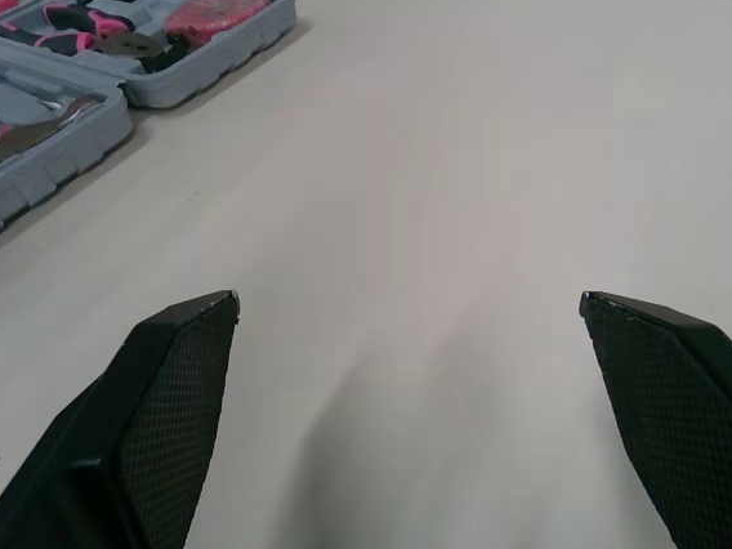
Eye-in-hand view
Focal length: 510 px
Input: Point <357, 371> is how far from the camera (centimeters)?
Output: It's roughly 14.2 cm from the lens.
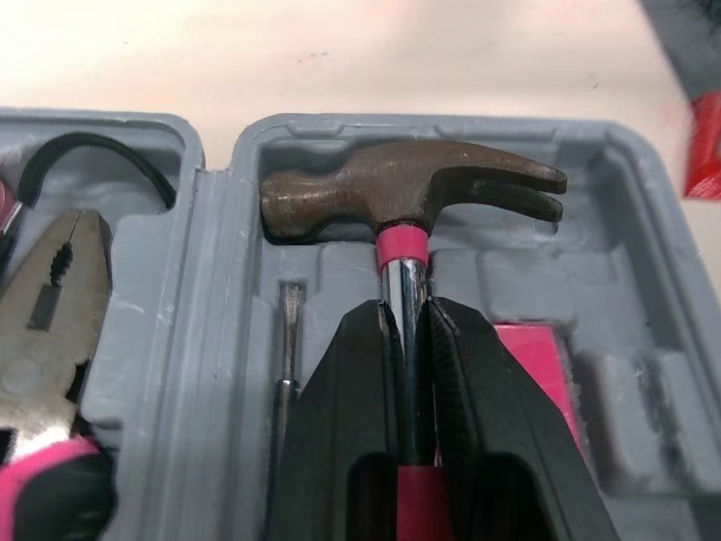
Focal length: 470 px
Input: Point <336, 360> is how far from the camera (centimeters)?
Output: It's roughly 7.8 cm from the lens.
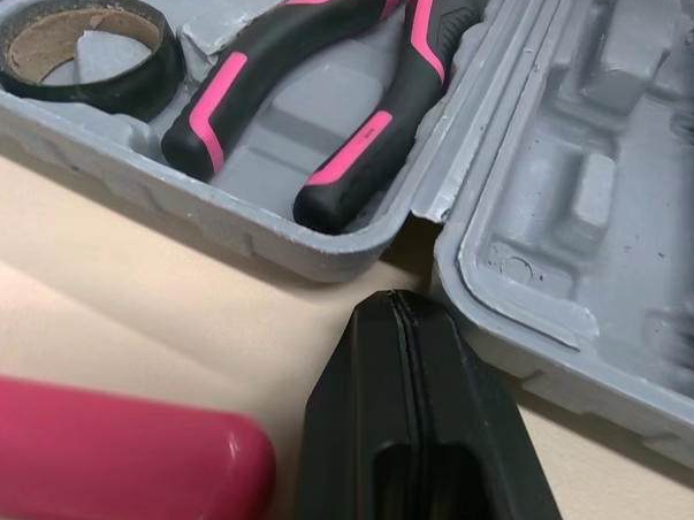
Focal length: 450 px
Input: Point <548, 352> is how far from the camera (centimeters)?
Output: It's roughly 7.5 cm from the lens.
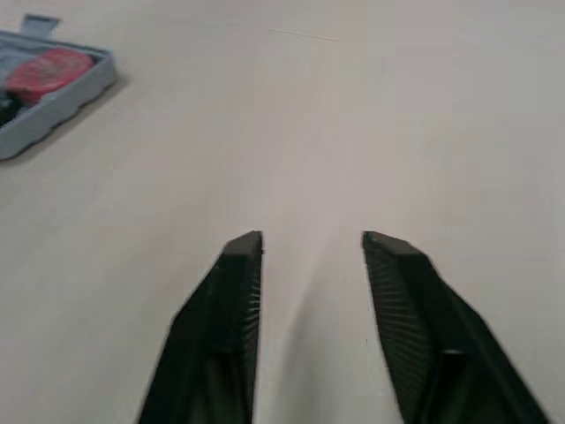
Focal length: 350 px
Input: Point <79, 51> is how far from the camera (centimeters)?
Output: It's roughly 26.8 cm from the lens.
